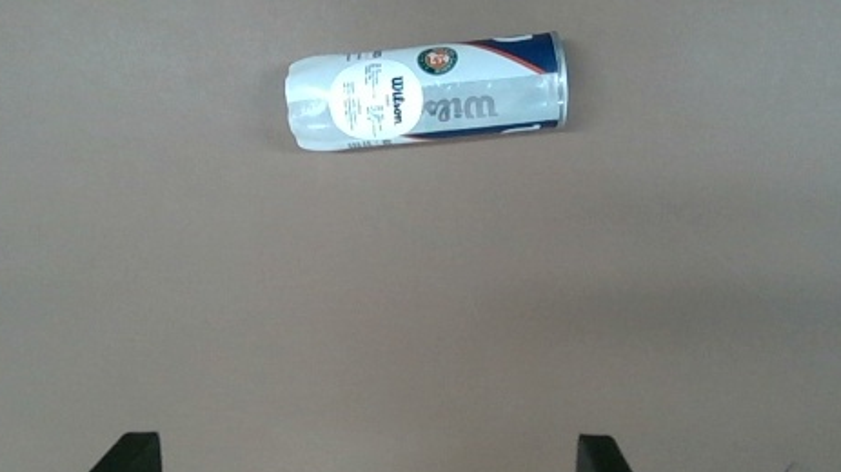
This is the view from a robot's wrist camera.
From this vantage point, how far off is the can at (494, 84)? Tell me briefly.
I'd estimate 52.1cm.
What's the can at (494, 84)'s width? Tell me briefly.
Somewhere near 7.1cm.
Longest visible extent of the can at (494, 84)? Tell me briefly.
Around 20.9cm, longest side.
